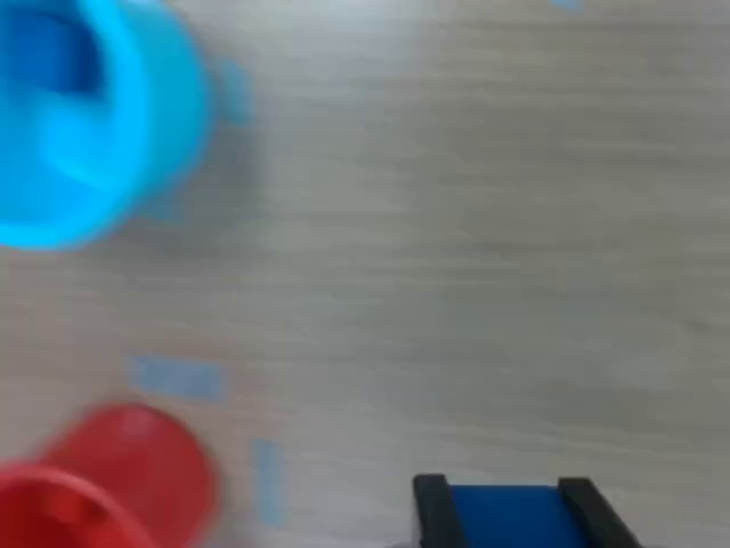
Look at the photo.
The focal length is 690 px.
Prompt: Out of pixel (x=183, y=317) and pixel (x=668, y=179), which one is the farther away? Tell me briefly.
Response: pixel (x=183, y=317)

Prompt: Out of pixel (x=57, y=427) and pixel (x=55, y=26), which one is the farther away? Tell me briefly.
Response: pixel (x=57, y=427)

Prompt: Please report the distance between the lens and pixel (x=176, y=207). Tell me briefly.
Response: Approximately 0.302m.

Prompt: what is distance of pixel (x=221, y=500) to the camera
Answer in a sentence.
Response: It's 0.340m away.

